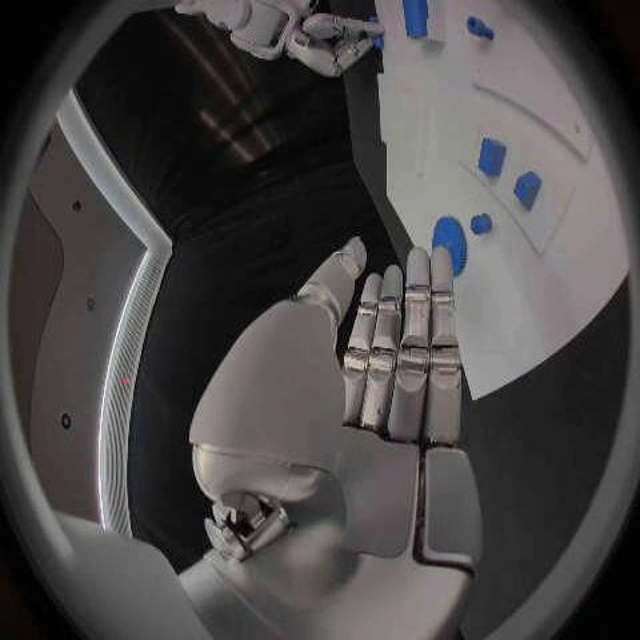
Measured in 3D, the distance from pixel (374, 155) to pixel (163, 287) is 1.795 meters.
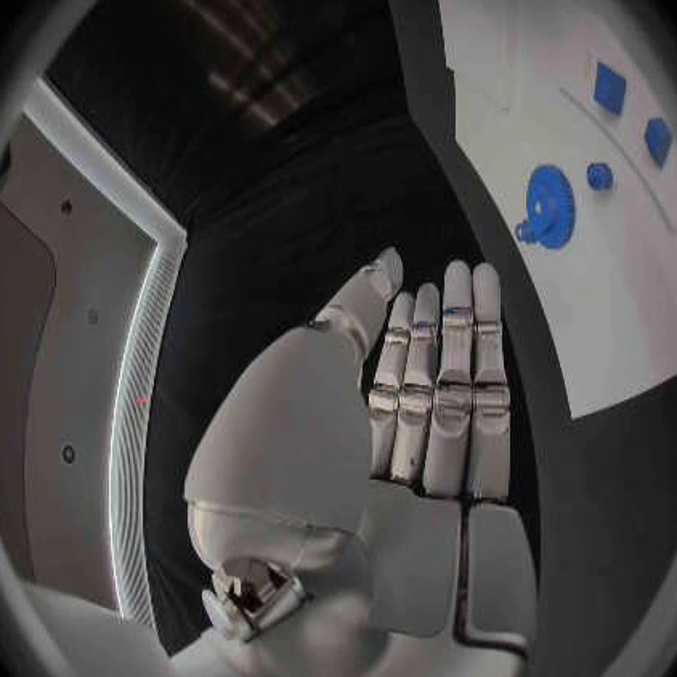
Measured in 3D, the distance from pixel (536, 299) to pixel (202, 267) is 1.685 meters.
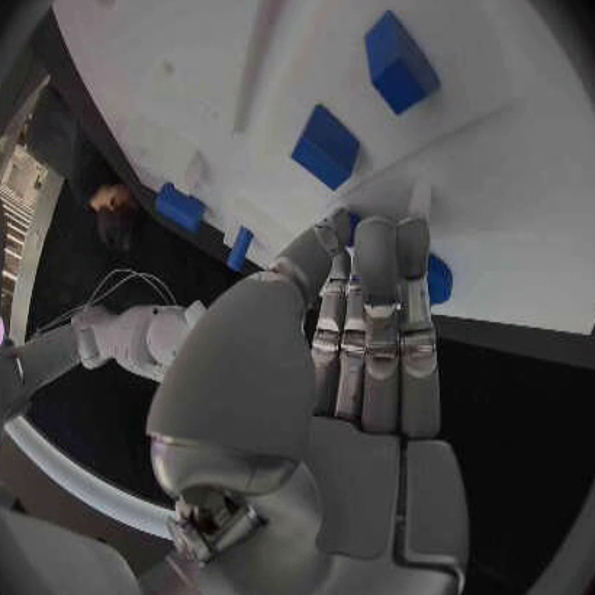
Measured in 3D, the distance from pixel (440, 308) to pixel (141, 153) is 0.320 meters.
